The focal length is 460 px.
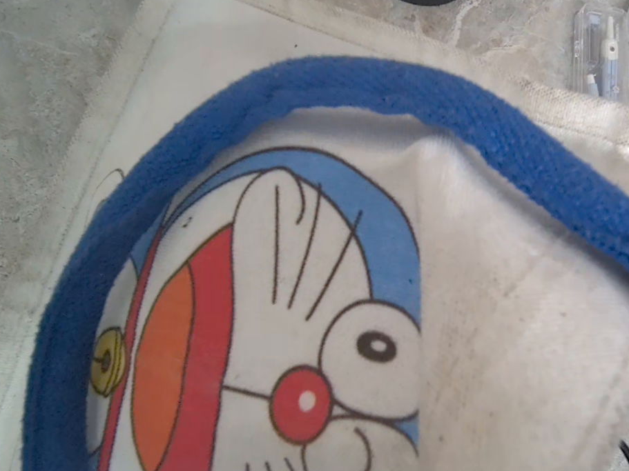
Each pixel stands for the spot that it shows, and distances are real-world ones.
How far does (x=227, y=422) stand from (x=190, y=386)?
0.015 metres

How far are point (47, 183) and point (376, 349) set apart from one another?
0.304m

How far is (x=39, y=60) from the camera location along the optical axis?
37.1cm

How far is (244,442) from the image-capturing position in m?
0.133

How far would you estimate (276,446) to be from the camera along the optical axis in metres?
0.129

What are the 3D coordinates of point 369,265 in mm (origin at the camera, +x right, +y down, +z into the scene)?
(16, 8, 128)

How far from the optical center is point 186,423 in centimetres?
14.1

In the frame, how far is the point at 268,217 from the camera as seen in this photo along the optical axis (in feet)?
0.470

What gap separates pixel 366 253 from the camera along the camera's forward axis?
0.129 metres

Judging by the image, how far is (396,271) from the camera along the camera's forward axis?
0.125 metres

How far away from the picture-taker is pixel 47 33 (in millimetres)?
374

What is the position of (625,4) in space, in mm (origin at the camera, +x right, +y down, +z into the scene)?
(279, -197, 370)

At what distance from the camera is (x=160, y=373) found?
5.79 inches

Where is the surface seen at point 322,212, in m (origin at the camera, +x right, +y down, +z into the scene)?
(0.004, -0.006, 0.137)

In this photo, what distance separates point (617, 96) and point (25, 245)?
1.478 ft

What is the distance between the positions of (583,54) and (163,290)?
37.4 cm
